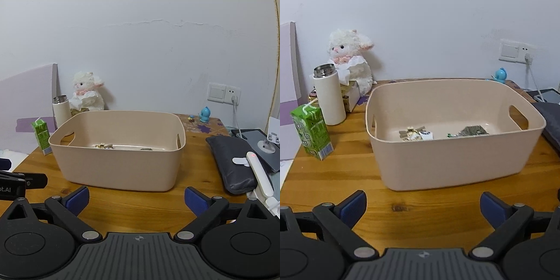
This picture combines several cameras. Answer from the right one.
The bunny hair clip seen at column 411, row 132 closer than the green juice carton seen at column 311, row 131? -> No.
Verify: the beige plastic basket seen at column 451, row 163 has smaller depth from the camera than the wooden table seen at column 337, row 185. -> Yes.
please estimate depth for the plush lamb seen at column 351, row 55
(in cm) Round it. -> It's about 57cm away.
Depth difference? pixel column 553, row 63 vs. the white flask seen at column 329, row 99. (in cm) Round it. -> Estimated 30cm.
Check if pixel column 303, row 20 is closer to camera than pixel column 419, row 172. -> No.
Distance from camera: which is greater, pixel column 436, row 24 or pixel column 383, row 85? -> That would be pixel column 436, row 24.
